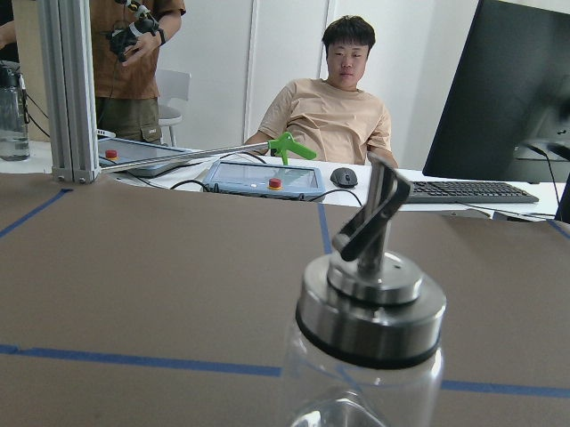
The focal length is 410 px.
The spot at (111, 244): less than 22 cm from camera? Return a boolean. False
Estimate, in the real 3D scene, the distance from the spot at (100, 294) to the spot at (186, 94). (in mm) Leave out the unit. 1979
